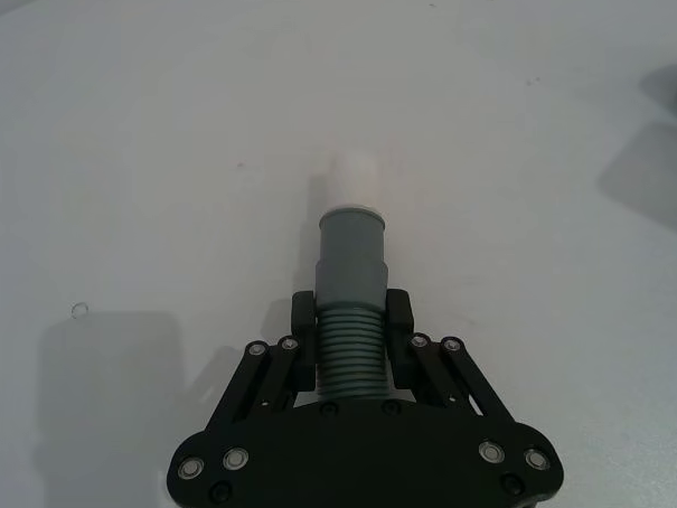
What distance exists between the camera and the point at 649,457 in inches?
5.28

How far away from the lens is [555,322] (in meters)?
0.151

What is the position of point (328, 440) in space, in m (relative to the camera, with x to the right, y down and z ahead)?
(-0.002, 0.039, 0.091)

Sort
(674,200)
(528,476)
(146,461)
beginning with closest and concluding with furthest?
(528,476) → (146,461) → (674,200)

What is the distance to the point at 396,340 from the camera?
136 mm

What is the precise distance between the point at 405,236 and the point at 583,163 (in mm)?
83

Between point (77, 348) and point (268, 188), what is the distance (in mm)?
87

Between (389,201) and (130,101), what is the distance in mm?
119

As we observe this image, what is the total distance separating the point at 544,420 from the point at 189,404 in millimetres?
112

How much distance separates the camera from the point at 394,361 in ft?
0.433

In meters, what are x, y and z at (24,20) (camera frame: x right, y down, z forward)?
(-0.152, -0.113, 0.211)

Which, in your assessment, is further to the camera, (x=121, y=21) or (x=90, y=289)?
(x=121, y=21)

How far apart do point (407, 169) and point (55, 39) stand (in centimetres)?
17.6

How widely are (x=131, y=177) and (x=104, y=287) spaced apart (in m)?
0.045

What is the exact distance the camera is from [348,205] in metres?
0.151

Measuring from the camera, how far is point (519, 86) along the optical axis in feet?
0.637

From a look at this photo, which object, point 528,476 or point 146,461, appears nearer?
point 528,476

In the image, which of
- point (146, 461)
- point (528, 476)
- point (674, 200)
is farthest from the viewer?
point (674, 200)

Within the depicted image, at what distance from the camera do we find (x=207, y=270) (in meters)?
0.157

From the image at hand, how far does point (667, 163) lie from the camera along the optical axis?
18.1 centimetres

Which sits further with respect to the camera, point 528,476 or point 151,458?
point 151,458

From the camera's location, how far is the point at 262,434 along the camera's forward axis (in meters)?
0.095

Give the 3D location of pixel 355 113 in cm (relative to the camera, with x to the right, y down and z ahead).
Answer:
(0.7, -5.9, 18.6)
